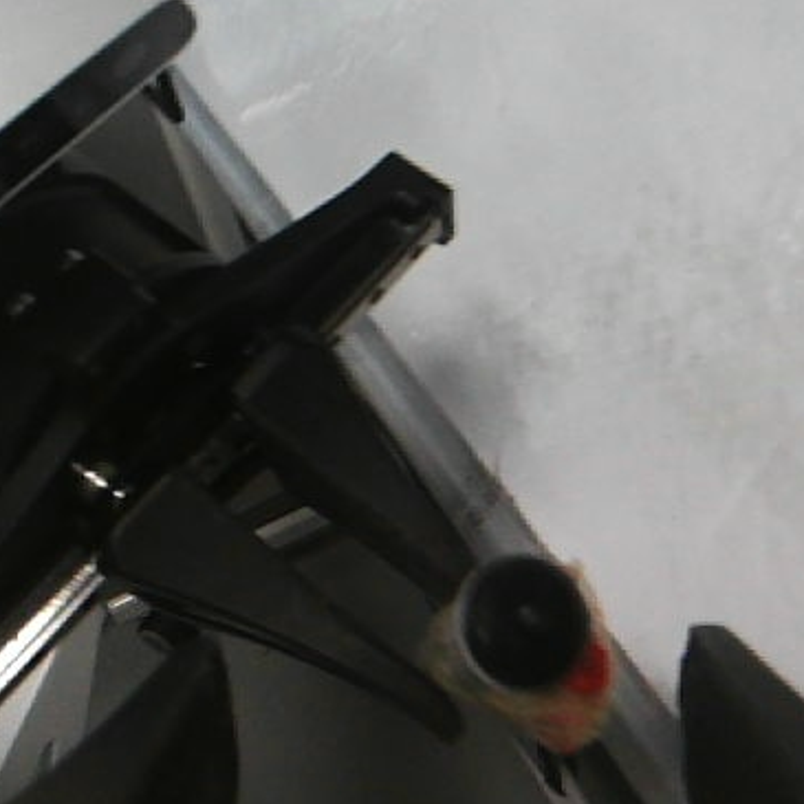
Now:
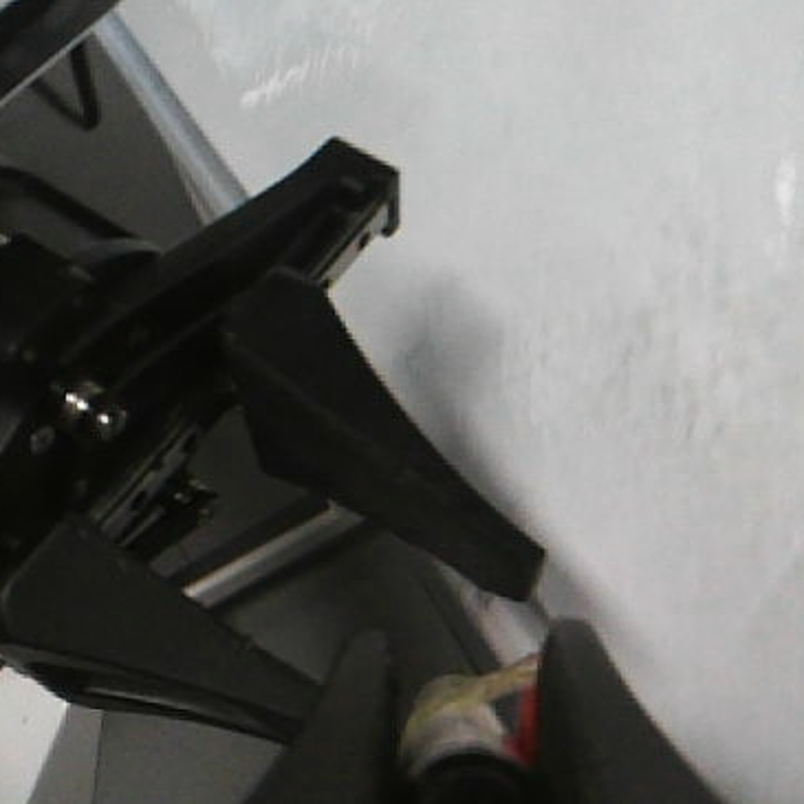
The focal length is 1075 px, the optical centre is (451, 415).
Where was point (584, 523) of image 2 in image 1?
[572, 446]
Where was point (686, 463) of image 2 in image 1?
[667, 387]
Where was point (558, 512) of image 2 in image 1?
[547, 437]
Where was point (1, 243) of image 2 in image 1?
moved
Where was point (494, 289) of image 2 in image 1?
[493, 236]
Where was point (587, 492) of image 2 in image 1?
[575, 418]
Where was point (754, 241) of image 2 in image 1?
[736, 183]
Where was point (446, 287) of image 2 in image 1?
hidden
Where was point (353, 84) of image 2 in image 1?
[363, 48]
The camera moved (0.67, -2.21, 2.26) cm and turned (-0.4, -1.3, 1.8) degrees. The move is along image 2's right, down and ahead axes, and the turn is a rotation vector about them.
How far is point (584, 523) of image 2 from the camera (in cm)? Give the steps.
Same point in image 1: (572, 446)
Lens distortion: small
With the camera's turn undone = (572, 446) rotated by (0.4, 1.3, -1.8) degrees = (598, 434)
Parallax in y = 434 − 523 = -89 px
Pixels from centre = 434 − 415 = 19 px
Depth = (focal length × move down − pixels from centre × move ahead) / parallax = (1075 × (-2.21) − 19 × 2.26) / (-89) = (-2375.75 − 42.94) / (-89) = -2418.69 / (-89) = 27.2 cm
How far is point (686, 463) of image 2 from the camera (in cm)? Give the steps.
Same point in image 1: (667, 387)
Lens distortion: small
With the camera's turn undone = (667, 387) rotated by (0.4, 1.3, -1.8) degrees = (691, 372)
Parallax in y = 372 − 463 = -91 px
Pixels from centre = 372 − 415 = -43 px
Depth = (focal length × move down − pixels from centre × move ahead) / parallax = (1075 × (-2.21) − (-43) × 2.26) / (-91) = (-2375.75 − (-97.18)) / (-91) = -2278.57 / (-91) = 25.0 cm
